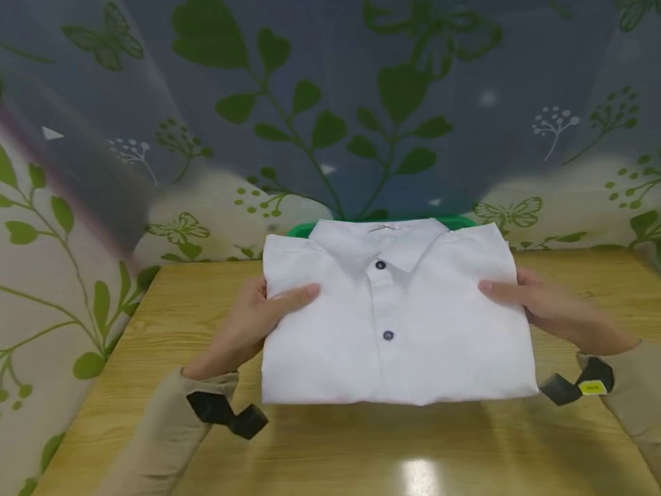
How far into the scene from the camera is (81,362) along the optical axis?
1.881 feet

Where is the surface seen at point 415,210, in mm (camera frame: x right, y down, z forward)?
(157, -76, 637)

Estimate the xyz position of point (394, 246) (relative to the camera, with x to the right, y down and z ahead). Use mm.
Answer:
(76, -2, 411)

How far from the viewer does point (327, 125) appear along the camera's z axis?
497mm

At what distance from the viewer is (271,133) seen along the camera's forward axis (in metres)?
0.507

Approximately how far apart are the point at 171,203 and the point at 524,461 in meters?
0.691

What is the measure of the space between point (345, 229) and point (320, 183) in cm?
18.2

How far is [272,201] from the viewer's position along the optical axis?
62.4 centimetres

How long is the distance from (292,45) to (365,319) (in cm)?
36.4

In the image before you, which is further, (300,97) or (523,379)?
(300,97)

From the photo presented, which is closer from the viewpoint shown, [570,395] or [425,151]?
[570,395]

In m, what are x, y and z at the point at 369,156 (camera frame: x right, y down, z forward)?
(0.059, -0.154, 0.532)

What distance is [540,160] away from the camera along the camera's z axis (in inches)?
20.02

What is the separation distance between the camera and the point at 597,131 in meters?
0.455

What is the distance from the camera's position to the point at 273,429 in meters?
0.496

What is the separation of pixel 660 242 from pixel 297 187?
682 mm

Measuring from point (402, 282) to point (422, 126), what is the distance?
26.0cm

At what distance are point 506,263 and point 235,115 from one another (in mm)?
402

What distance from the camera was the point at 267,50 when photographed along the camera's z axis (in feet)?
1.403

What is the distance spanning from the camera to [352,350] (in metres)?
0.378

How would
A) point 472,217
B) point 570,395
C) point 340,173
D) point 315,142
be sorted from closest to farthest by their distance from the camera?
point 570,395 < point 315,142 < point 340,173 < point 472,217

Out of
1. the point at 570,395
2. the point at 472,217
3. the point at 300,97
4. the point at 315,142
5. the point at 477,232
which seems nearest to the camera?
the point at 570,395
